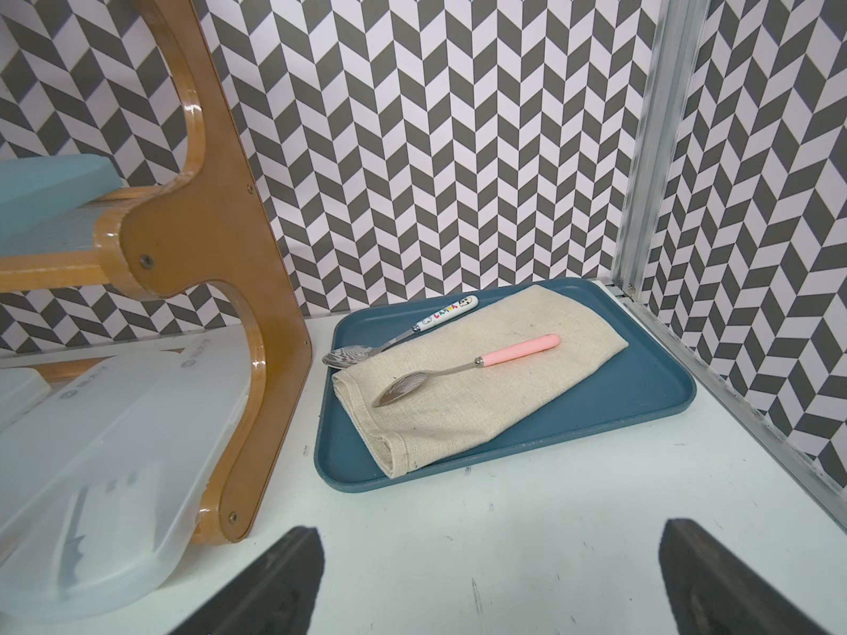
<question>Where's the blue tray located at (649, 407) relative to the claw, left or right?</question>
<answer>right</answer>
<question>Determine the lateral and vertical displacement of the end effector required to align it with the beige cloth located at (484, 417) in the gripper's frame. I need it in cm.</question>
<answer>2 cm to the right and 10 cm down</answer>
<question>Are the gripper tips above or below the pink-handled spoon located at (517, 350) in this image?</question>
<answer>below</answer>
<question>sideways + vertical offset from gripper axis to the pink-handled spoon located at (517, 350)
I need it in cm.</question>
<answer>5 cm to the right and 8 cm down</answer>
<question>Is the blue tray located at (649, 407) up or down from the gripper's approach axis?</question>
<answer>down</answer>
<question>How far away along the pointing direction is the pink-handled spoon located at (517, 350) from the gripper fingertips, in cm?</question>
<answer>23 cm</answer>
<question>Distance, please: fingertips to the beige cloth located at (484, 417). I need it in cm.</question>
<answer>19 cm</answer>
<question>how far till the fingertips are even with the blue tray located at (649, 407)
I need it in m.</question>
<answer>0.18 m</answer>
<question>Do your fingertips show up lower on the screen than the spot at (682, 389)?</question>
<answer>yes</answer>
